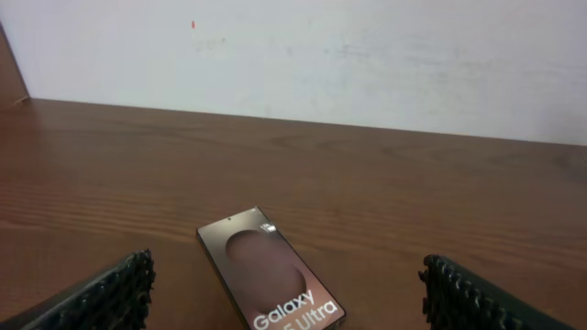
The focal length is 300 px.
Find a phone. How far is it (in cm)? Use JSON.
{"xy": [282, 299], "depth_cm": 25.9}
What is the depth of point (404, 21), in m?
0.522
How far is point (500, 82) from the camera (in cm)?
57.7
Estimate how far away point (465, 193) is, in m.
0.438
